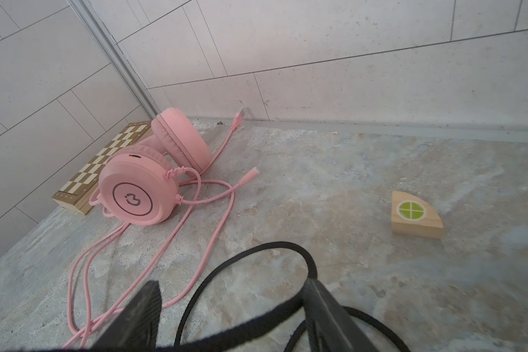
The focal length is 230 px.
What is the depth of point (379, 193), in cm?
21.6
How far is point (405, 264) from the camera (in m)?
0.169
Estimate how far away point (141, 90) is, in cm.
65.1
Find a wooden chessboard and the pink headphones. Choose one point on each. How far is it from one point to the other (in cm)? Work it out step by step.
Wooden chessboard: pixel (73, 195), depth ≈ 44.7 cm
Pink headphones: pixel (137, 195), depth ≈ 28.8 cm
Offset across the image ≈ 18.8 cm
Depth offset = 44.7 - 28.8 = 15.9 cm
Total distance = √(offset across the image² + depth offset²) = √(18.8² + 15.9²) = 24.6 cm
